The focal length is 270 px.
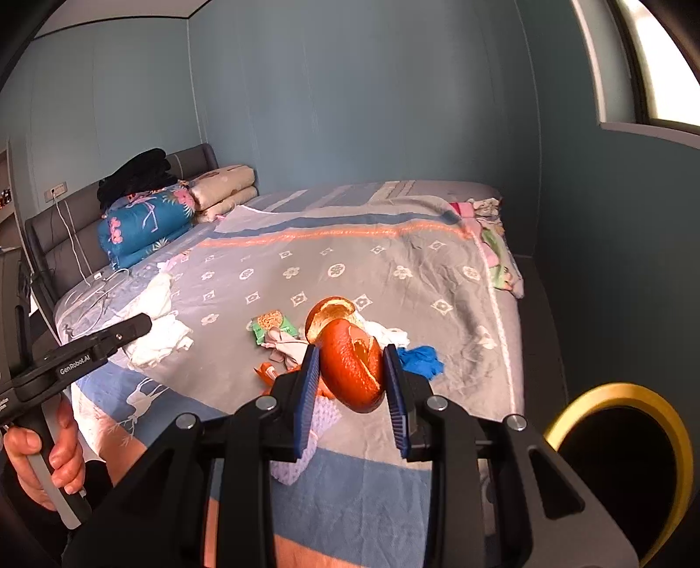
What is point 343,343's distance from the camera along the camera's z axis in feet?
0.390

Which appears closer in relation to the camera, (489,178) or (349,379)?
(349,379)

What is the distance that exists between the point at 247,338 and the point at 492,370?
17.84 inches

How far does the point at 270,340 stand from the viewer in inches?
17.35

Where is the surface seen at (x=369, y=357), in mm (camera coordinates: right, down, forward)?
(8, 33, 116)

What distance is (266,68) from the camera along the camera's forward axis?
1.486 metres

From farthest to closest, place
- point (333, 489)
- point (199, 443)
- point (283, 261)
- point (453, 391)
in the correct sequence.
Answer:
point (283, 261) → point (453, 391) → point (333, 489) → point (199, 443)

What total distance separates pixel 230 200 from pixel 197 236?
0.531 m

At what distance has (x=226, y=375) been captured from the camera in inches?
16.80

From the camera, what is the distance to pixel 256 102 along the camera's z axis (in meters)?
1.683

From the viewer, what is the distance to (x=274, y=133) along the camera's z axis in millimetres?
1785

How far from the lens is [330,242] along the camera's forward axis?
0.799 metres

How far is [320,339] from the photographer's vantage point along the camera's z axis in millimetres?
126

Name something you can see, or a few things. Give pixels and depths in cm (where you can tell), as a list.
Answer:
- blue glove [421, 359]: 35.6 cm
- yellow-rimmed bin [630, 393]
- grey headboard [192, 159]: 195.4 cm

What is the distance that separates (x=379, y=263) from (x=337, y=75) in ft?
4.979

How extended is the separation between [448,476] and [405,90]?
5.773 feet

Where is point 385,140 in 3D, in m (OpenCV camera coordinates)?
(0.215, -0.907, 1.526)

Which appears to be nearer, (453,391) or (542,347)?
(453,391)
